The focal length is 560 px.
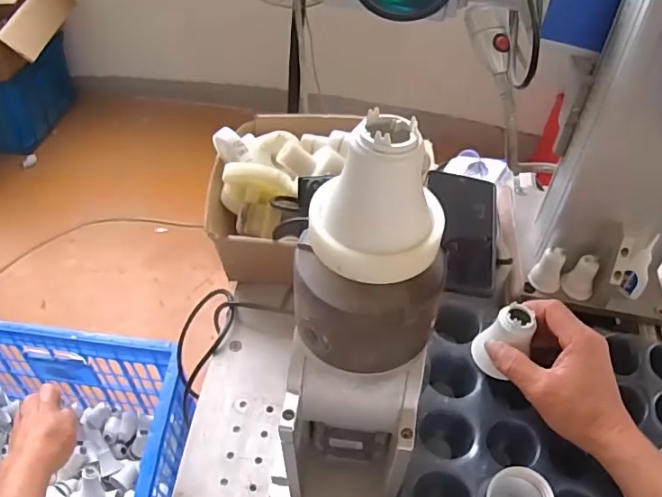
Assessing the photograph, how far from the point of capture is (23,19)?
5.599 ft

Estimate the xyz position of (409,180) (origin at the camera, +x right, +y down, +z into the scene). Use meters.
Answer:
(0.033, -0.029, 0.234)

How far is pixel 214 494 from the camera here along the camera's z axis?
41.2 centimetres

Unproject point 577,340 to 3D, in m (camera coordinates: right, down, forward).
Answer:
(0.183, 0.066, 0.379)

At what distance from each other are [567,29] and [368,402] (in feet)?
1.266

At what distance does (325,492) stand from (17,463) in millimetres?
253

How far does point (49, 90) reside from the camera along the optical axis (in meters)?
2.058

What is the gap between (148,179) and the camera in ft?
6.462

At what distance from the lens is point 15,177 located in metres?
1.984

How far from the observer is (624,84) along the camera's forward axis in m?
0.381

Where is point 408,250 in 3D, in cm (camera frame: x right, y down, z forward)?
(3.4, 0.1, 24.4)

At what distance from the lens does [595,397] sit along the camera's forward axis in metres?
0.366

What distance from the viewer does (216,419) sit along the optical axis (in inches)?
18.02

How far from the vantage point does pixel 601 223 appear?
49.0 cm
